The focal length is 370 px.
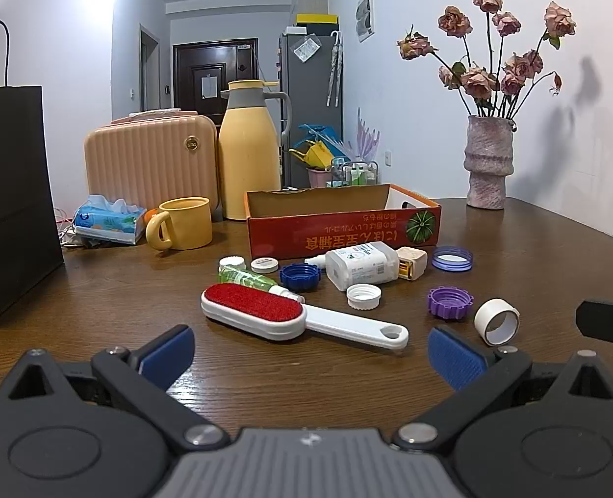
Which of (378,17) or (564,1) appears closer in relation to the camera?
(564,1)

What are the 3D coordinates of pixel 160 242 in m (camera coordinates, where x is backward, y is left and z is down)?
(-0.608, 0.256, -0.011)

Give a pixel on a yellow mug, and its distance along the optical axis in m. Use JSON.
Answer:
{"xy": [180, 223], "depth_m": 0.625}

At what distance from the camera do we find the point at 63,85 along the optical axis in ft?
7.767

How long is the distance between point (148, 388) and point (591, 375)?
0.371ft

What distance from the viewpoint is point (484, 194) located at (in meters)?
0.871

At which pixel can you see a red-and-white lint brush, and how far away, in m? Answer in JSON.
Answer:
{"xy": [293, 315], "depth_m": 0.369}

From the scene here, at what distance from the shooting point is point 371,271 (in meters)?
0.469

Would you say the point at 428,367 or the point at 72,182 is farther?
the point at 72,182

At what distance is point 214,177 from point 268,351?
52.5 cm

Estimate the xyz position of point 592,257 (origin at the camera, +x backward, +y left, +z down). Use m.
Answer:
(-0.541, -0.542, 0.022)

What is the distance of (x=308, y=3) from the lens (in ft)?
11.272

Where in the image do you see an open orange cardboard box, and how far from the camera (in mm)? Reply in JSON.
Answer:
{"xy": [344, 225], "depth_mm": 584}

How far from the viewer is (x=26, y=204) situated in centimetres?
46.3

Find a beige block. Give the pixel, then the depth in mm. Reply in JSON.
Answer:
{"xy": [412, 264], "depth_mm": 489}

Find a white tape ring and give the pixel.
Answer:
(497, 321)

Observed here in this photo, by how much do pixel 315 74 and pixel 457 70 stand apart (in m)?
2.709

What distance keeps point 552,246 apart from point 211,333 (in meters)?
0.636

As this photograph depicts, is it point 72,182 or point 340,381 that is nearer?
point 340,381

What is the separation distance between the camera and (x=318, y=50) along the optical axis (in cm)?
304.8

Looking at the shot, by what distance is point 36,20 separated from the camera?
209.3 cm

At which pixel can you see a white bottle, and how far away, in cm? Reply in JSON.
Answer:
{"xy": [360, 267], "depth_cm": 46.5}

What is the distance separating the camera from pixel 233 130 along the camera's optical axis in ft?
2.503
